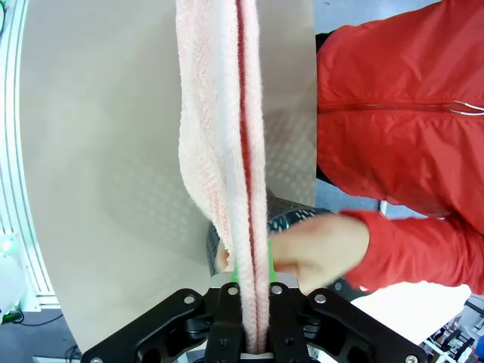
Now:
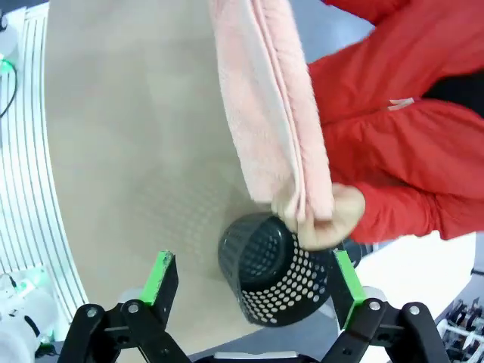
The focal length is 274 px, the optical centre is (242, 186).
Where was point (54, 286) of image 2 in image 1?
[23, 255]
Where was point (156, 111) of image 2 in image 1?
[154, 74]
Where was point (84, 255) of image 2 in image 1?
[49, 239]
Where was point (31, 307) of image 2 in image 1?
out of view
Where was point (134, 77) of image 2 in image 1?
[134, 27]
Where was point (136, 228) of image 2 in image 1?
[111, 218]
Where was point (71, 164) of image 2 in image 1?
[42, 130]
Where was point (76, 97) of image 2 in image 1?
[58, 47]
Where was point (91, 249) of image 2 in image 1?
[58, 234]
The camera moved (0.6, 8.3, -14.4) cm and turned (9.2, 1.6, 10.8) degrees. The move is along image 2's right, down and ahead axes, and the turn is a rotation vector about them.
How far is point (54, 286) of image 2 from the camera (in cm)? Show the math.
Match in image 1: (23, 255)
Lens distortion: too large to triangulate
Estimated depth ≈ 62.4 cm
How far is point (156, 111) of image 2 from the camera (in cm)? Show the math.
Match in image 1: (154, 74)
Lens distortion: too large to triangulate
Estimated depth ≈ 60.5 cm
